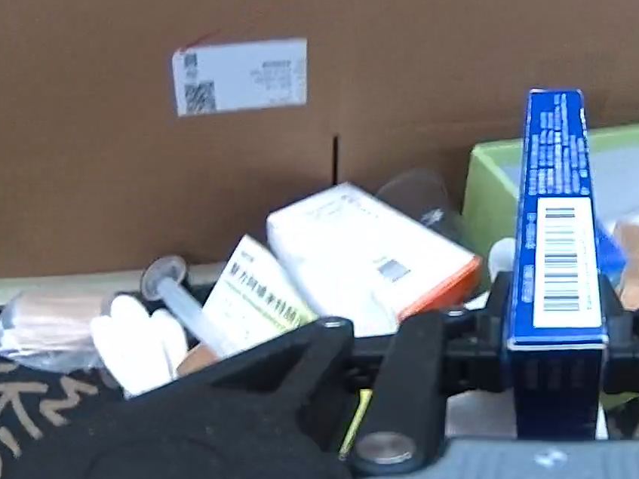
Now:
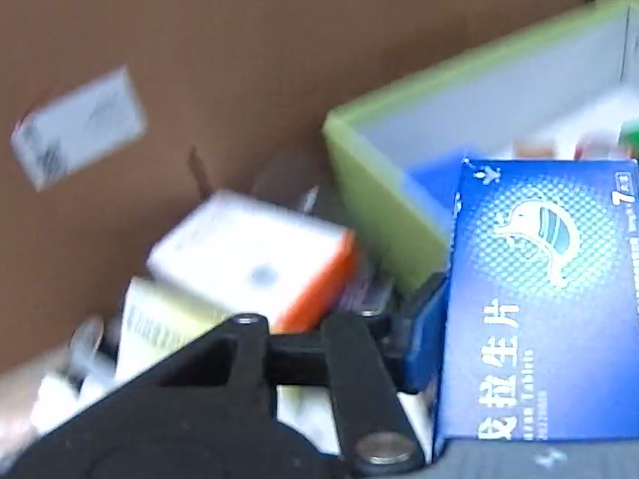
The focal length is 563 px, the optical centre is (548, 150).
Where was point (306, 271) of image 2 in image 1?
[433, 277]
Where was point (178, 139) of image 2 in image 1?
[331, 122]
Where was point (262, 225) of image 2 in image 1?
[385, 225]
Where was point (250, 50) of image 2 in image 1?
[425, 65]
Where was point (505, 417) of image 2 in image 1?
out of view
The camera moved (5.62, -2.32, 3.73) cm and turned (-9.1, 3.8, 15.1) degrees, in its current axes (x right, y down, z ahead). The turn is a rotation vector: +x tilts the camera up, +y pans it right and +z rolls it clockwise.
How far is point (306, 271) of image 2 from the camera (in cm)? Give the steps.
In image 1: (433, 277)
Lens distortion: too large to triangulate
Estimated depth ≈ 28.0 cm
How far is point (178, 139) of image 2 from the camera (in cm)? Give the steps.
In image 1: (331, 122)
Lens distortion: too large to triangulate
Estimated depth ≈ 28.2 cm
